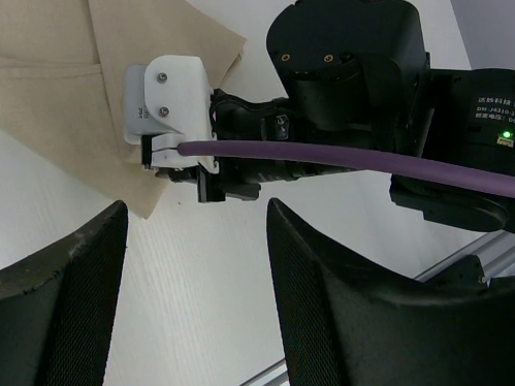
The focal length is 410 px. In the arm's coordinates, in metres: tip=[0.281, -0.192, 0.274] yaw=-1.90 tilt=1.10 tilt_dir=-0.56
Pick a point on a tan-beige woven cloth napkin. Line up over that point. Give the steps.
Tan-beige woven cloth napkin: pixel (19, 7)
Spot straight below the gripper: (87, 216)
Offset right in the picture ≈ -0.073 m
Offset up in the picture ≈ 0.199 m
Picture right, in the arm's axes = (cos(yaw), sin(yaw)) = (cos(-1.90), sin(-1.90)) = (-0.323, -0.946)
Picture up, in the arm's axes = (-sin(yaw), cos(yaw)) = (0.946, -0.323)
Move = offset right × picture right + offset up × picture up = -0.073 × (-0.323, -0.946) + 0.199 × (0.946, -0.323) = (0.212, 0.005) m
Goal = tip + move = (0.281, -0.192) + (0.212, 0.005) = (0.493, -0.187) m
Length of the move = √(0.212² + 0.005²) = 0.212 m
Lined up already (within 0.02 m)? 0.212 ≥ 0.02, so no
